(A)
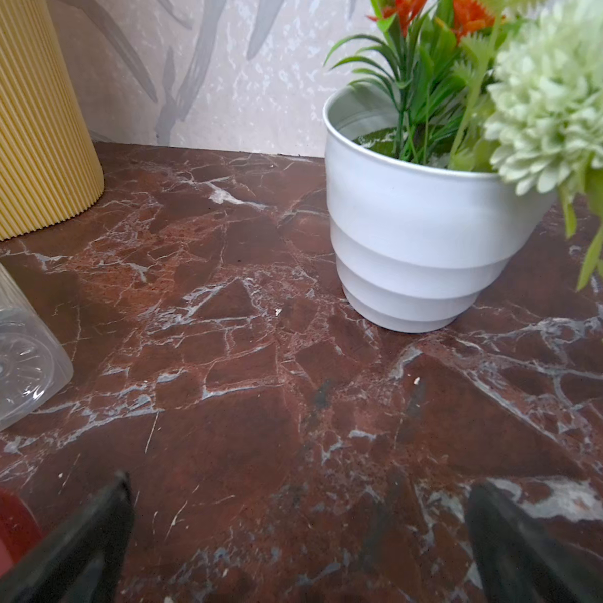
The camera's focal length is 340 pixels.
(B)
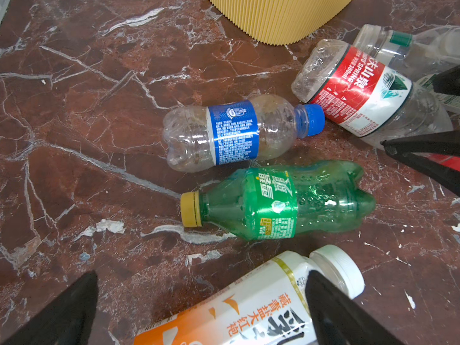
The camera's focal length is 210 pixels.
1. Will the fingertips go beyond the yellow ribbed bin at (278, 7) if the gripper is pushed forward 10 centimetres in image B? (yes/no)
no
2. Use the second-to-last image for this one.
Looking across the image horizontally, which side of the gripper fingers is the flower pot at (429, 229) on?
right
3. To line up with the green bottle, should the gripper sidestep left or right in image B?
right
